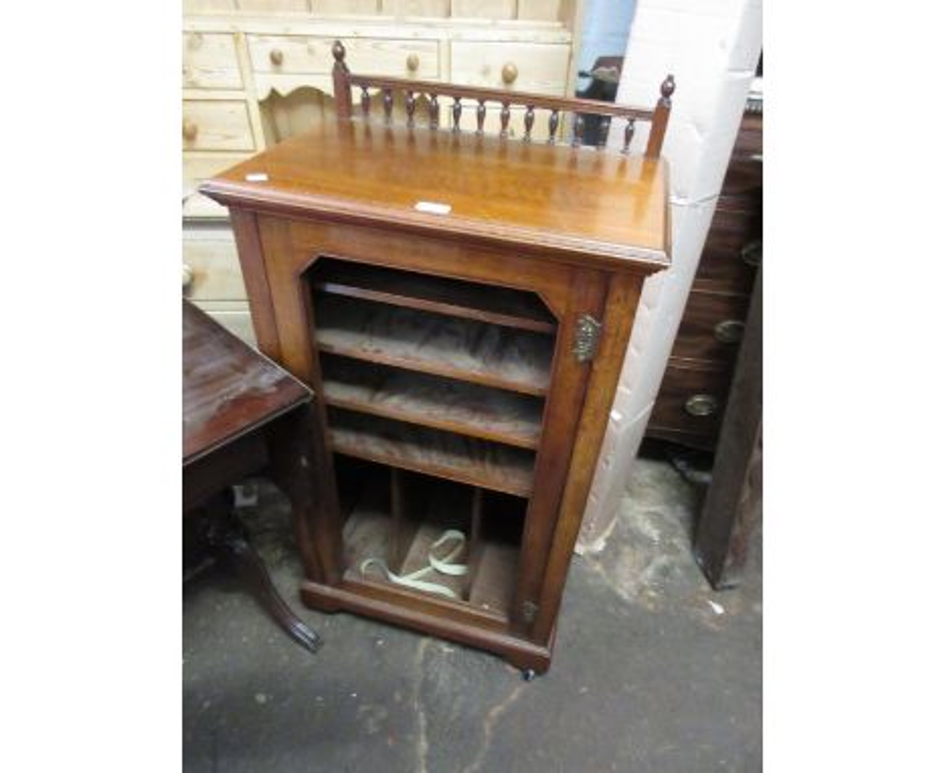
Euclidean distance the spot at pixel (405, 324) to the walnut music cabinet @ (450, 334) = 0.09 meters
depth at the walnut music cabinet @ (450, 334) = 1.31 meters
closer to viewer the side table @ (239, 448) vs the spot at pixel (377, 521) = The side table @ (239, 448)
